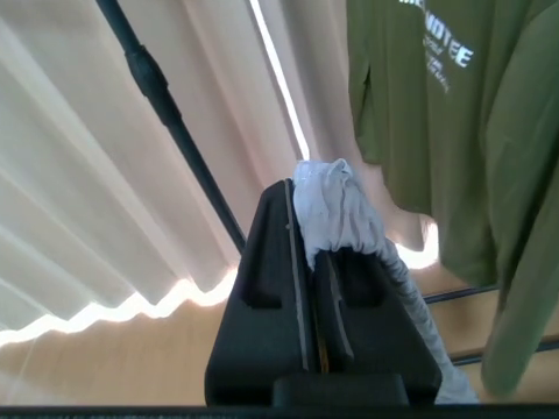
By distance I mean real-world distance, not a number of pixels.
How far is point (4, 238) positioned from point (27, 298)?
1.019 ft

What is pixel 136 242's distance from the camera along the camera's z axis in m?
1.07

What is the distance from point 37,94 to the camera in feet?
2.36

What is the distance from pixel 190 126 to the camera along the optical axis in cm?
78.5

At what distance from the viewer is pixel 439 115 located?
0.48 metres

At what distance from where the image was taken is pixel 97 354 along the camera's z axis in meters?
1.24

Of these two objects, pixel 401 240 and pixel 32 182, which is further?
pixel 401 240

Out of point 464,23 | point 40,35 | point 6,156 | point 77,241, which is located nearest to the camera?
point 464,23

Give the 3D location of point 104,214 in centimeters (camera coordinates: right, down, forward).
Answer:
(-46.1, 1.3, 97.6)

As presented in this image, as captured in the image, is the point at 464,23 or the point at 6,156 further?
the point at 6,156

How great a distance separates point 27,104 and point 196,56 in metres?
0.36

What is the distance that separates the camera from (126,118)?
775mm

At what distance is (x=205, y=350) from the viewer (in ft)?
3.71

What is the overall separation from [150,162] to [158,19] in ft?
1.04

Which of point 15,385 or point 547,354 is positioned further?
point 15,385

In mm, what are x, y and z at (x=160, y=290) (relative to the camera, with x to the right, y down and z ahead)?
(-394, 264, 1225)

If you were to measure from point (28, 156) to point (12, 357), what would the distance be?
0.94m

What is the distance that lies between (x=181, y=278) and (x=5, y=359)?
0.78m

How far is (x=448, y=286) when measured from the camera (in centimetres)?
104.2

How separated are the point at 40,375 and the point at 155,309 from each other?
453 mm

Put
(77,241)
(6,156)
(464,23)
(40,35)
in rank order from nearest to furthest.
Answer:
(464,23) → (40,35) → (6,156) → (77,241)

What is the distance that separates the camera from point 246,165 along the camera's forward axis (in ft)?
2.96

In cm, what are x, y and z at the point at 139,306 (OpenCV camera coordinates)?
(-48.4, 33.2, 128.0)
